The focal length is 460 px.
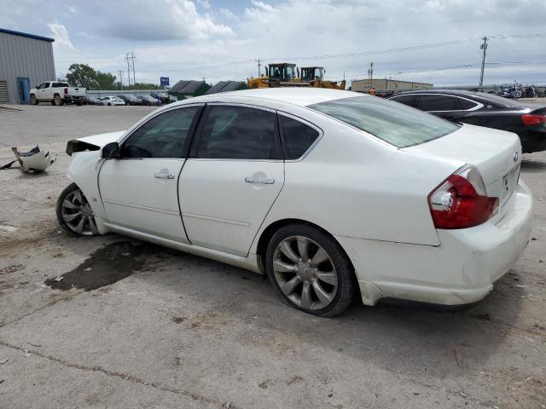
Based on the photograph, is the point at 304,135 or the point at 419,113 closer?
the point at 304,135

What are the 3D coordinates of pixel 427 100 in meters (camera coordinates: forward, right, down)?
(8.87, 3.01, -2.03)

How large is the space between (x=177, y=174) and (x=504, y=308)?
2.63 m

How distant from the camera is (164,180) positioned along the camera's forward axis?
3.80 m

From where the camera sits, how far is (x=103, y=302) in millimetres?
3527

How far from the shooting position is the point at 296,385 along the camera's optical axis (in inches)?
98.3

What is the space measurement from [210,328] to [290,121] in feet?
5.02

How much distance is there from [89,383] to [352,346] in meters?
1.56

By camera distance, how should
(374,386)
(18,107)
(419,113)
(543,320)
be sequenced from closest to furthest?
(374,386) < (543,320) < (419,113) < (18,107)

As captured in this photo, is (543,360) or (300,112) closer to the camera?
(543,360)

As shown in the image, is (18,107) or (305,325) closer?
(305,325)

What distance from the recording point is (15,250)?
475cm

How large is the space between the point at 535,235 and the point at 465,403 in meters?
2.95

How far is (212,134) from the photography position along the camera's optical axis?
363 cm

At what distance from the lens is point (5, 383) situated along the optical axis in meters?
2.59

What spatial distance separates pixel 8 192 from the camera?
6.94 meters

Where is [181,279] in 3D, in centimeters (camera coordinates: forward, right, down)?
(390, -78, 64)

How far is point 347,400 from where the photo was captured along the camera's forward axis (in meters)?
2.37

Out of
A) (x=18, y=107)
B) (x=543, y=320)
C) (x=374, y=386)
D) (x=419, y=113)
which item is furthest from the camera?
(x=18, y=107)

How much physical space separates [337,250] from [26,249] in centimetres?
352

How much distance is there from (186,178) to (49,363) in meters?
1.60

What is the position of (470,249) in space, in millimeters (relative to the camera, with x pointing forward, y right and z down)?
(2484, 1074, 244)

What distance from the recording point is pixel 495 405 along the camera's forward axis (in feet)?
7.49
